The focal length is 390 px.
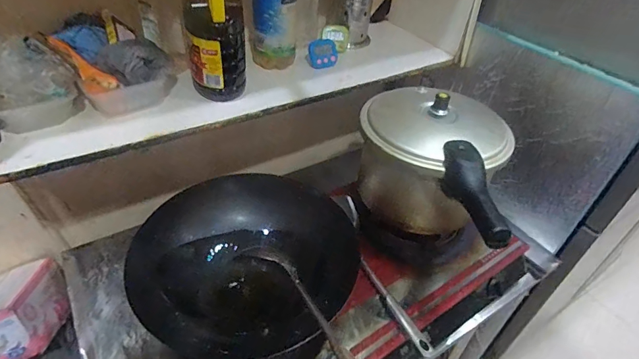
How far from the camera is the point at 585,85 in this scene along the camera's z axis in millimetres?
787

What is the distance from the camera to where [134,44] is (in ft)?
2.20

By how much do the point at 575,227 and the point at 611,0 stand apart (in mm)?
478

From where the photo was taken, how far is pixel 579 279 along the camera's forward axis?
1466 millimetres

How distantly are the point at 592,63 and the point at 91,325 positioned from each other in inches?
43.21

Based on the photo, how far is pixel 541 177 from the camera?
90.5 cm

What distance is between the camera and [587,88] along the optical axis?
2.570 feet

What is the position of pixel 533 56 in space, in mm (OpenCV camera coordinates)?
(470, -271, 858)

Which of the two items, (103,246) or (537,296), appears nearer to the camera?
(103,246)

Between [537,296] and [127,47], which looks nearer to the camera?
[127,47]

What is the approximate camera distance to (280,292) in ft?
2.06

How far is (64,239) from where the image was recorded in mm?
1029

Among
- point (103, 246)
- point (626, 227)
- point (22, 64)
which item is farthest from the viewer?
point (626, 227)

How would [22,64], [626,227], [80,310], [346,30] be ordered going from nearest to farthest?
[22,64], [80,310], [346,30], [626,227]

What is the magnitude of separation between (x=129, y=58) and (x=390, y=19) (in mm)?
736

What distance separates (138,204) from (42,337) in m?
0.40

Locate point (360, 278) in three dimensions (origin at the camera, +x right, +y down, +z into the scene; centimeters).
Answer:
(7.7, 18.9, 74.5)

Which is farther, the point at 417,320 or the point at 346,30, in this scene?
the point at 346,30

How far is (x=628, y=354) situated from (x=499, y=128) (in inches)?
62.65

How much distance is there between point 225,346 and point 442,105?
554mm

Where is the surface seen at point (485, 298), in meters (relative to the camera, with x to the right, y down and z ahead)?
(0.334, 0.240, 0.788)

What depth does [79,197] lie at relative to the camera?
97.8 centimetres

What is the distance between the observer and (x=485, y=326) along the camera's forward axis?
121.3cm
